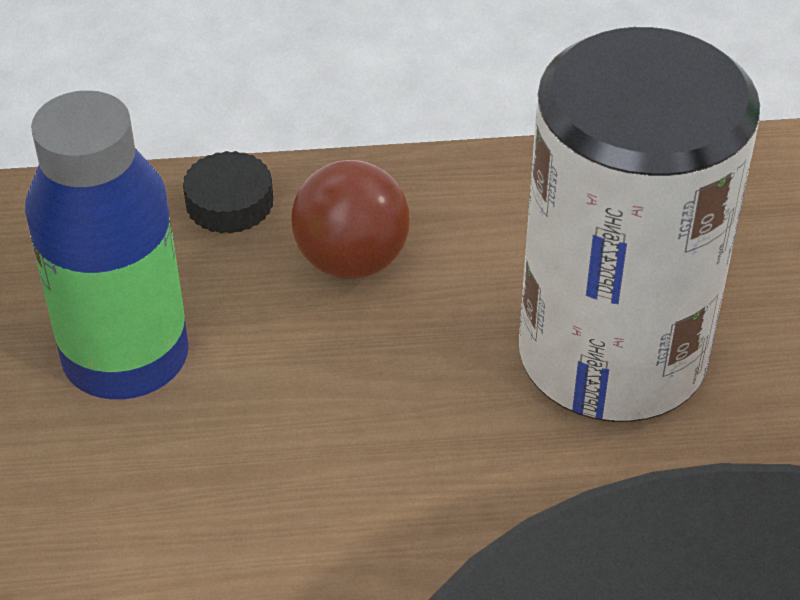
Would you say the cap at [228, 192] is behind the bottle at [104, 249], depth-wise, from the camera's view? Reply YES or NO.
YES

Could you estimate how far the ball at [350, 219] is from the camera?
roughly 22.6 in

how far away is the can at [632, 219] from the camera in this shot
roughly 19.1 in

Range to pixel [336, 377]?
roughly 22.5 in

